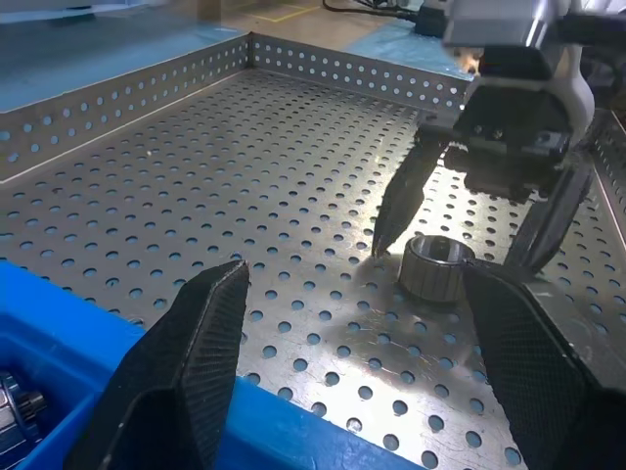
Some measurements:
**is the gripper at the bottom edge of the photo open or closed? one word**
open

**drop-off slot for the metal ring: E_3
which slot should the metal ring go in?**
slot E_3

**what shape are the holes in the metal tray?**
small and round

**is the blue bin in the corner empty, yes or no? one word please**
no

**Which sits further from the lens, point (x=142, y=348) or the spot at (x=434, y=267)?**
Looks like the spot at (x=434, y=267).

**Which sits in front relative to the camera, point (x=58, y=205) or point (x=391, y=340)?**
Point (x=391, y=340) is closer.

